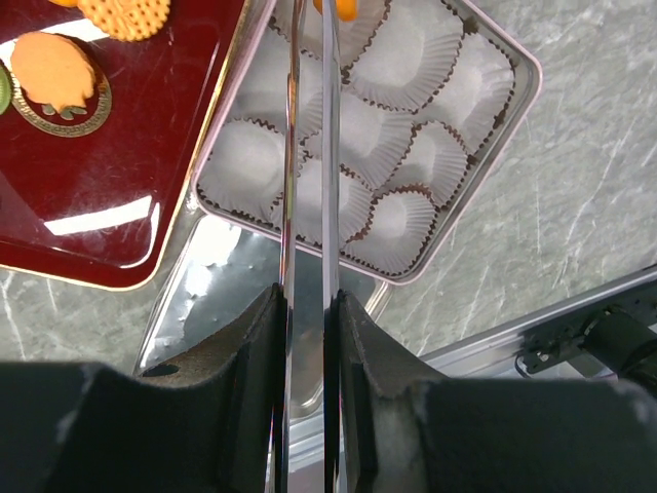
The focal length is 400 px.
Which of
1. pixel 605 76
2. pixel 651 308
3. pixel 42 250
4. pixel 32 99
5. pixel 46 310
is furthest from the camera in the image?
pixel 651 308

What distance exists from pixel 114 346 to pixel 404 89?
306 mm

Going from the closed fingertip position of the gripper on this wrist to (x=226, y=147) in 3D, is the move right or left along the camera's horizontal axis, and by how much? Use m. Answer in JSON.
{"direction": "left", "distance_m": 0.058}

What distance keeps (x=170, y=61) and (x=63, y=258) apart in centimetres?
15.7

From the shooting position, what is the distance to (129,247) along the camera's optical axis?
0.968 feet

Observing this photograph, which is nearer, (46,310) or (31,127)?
(31,127)

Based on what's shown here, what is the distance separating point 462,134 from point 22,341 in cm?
37.8

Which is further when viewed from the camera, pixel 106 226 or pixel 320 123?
pixel 106 226

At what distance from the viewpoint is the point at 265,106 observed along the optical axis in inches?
10.26

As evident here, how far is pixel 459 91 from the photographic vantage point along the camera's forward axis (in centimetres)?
30.4

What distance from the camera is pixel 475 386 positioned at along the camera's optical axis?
0.111 ft

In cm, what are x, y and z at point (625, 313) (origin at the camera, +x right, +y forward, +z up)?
(35.4, 47.1, -7.7)

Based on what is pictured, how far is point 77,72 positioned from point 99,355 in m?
0.222

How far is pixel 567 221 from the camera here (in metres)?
0.407

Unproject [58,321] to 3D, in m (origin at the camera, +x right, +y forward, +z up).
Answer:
(-0.209, 0.309, -0.057)

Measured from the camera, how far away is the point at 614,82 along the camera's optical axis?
34.9 centimetres

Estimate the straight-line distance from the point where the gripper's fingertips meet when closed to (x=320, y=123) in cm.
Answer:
14.5

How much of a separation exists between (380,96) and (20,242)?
26.7cm

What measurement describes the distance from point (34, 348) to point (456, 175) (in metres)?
0.358

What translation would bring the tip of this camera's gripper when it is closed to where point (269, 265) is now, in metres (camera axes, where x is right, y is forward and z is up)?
(-0.042, 0.187, 0.004)

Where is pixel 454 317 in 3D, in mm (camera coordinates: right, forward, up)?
(134, 423, -73)

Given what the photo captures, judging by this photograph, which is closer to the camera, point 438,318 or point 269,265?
point 269,265

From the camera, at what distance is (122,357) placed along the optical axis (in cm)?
33.9

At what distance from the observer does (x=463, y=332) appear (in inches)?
17.19

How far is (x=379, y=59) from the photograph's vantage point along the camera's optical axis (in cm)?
27.3

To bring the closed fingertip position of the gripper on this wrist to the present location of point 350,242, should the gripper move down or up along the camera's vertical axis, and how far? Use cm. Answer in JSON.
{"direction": "up", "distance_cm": 2.2}

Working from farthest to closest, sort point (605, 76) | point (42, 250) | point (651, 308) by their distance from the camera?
point (651, 308)
point (605, 76)
point (42, 250)
